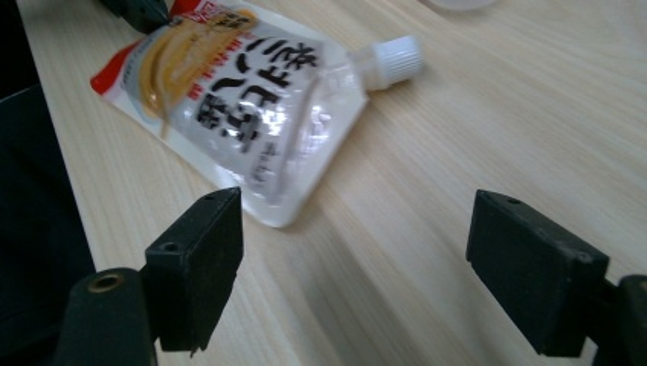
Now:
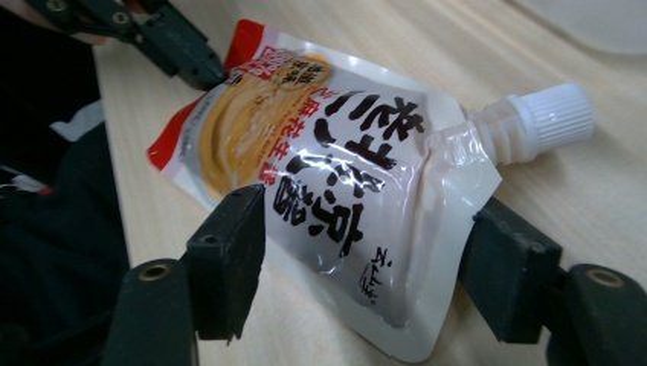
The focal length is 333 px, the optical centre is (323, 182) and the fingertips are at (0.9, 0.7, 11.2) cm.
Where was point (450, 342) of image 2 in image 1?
[324, 208]
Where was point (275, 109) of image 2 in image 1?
[207, 45]
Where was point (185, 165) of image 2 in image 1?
[125, 90]
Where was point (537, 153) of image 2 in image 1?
[390, 83]
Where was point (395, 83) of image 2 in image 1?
[303, 34]
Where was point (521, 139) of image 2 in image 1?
[379, 74]
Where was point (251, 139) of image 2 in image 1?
[184, 67]
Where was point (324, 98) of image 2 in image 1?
[246, 39]
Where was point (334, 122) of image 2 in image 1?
[251, 56]
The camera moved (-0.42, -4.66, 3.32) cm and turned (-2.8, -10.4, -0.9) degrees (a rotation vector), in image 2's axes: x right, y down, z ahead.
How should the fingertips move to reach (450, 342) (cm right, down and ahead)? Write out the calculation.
Same point in image 1: (324, 208)
Lens distortion: small
Without the rotation = (324, 208) rotated by (2.8, 10.4, 0.9) degrees = (385, 192)
Shift in y = 192 - 342 = -150 px
Pixels from centre = 192 - 182 = 10 px
Depth = (focal length · move down - pixels from centre · move ahead) / shift = (333 · (-4.66) - 10 · 3.32) / (-150) = (-1551.78 - 33.2) / (-150) = -1584.98 / (-150) = 10.6 cm
Right of the camera = (x - centre x) · depth / focal length = (450 - 323) · 10.6 / 333 = 4.0 cm
Down from the camera = (y - centre y) · depth / focal length = (342 - 182) · 10.6 / 333 = 5.1 cm
From the fingertips = (right, down, depth) - fingertips = (4.0, 5.1, 10.6) - (0.9, 0.7, 11.2) = (3.1, 4.4, -0.6) cm
Would the fingertips close on that exact spot? no
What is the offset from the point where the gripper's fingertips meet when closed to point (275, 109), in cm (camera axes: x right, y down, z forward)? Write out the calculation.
Same point in image 1: (207, 45)
Lens distortion: small
Without the rotation = (207, 45) rotated by (2.8, 10.4, 0.9) degrees = (272, 31)
Shift in y = 31 - 109 = -78 px
Pixels from centre = 31 - 182 = -151 px
Depth = (focal length · move down - pixels from centre · move ahead) / shift = (333 · (-4.66) - (-151) · 3.32) / (-78) = (-1551.78 - (-501.32)) / (-78) = -1050.46 / (-78) = 13.5 cm
Right of the camera = (x - centre x) · depth / focal length = (275 - 323) · 13.5 / 333 = -1.9 cm
Down from the camera = (y - centre y) · depth / focal length = (109 - 182) · 13.5 / 333 = -3.0 cm
From the fingertips = (right, down, depth) - fingertips = (-1.9, -3.0, 13.5) - (0.9, 0.7, 11.2) = (-2.8, -3.7, 2.3) cm
Would the fingertips close on that exact spot? no
